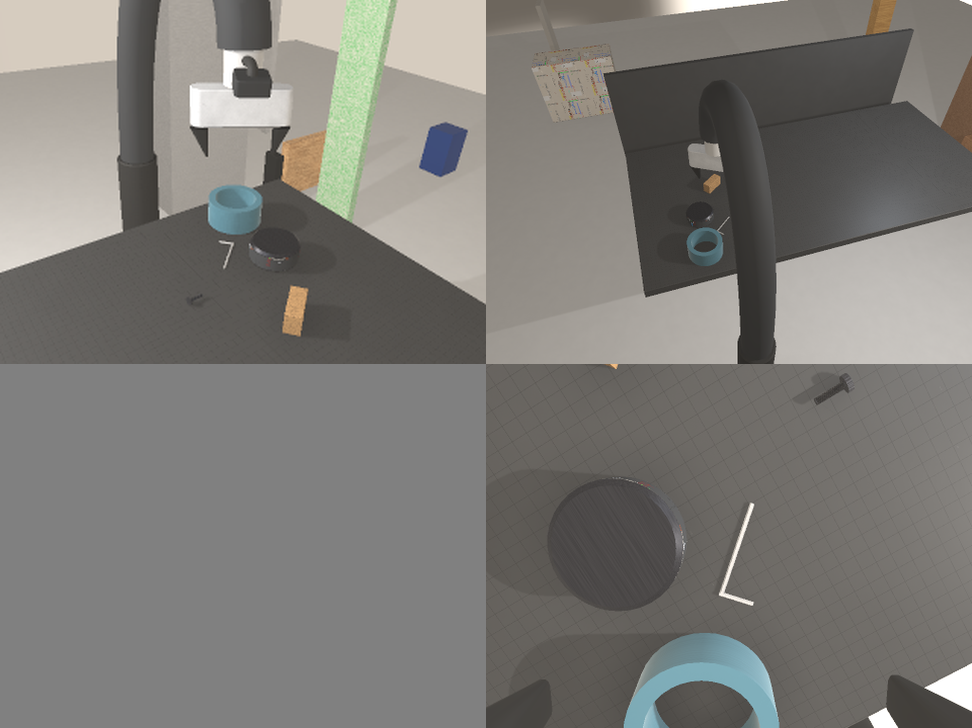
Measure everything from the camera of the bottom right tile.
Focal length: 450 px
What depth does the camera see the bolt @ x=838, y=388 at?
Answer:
Maybe 285mm.
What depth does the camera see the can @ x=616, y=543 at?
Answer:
Maybe 275mm.
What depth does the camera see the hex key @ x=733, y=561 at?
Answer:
Maybe 311mm.
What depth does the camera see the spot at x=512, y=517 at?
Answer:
Maybe 307mm.
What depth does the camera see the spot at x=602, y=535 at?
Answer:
Maybe 274mm.
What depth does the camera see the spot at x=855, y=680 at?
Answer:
Maybe 332mm.
